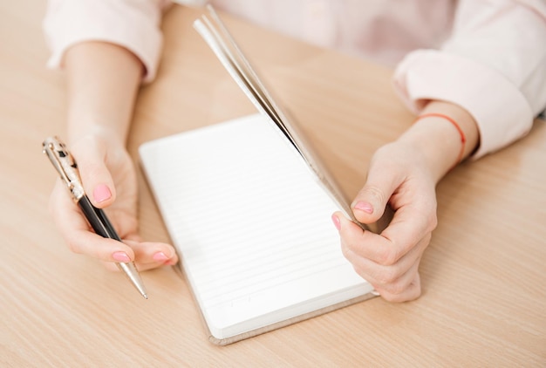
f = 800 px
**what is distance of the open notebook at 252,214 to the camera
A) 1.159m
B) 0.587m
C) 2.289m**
B)

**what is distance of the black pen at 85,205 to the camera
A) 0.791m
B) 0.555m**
B)

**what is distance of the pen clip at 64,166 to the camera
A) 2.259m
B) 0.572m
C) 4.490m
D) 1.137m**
B)

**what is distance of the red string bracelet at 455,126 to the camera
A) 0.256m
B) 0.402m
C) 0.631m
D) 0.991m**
C)

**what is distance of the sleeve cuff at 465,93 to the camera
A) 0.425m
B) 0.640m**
B)

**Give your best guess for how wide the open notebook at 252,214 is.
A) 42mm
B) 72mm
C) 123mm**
C)

